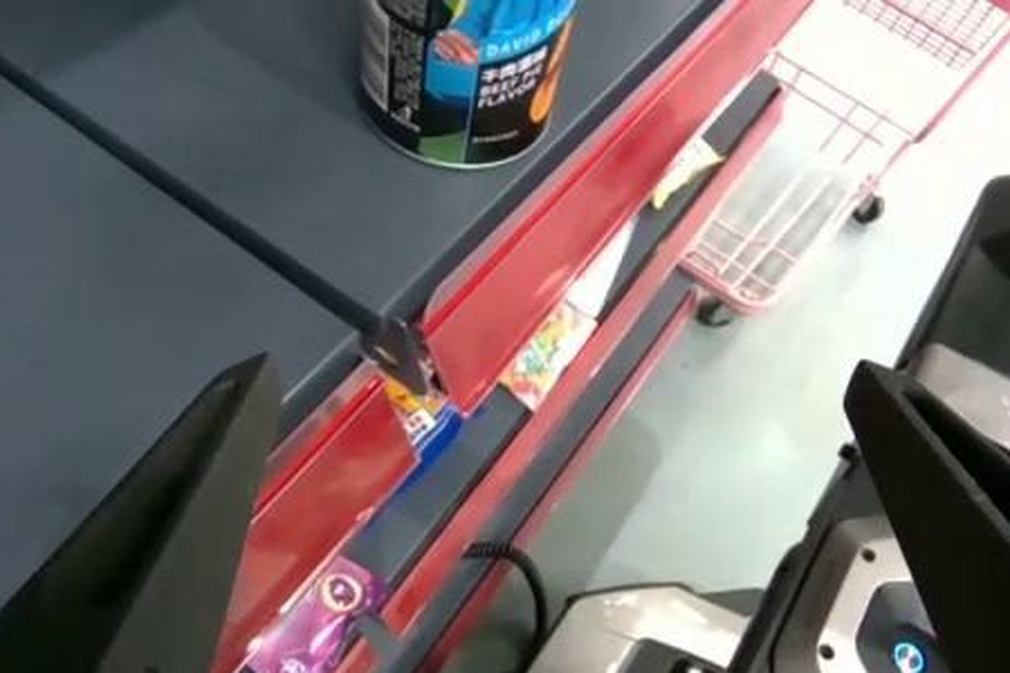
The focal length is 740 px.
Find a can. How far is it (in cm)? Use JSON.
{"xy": [461, 57], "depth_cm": 21.7}
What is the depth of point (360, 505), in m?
0.224
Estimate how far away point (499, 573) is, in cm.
101.8
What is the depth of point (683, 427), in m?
1.297
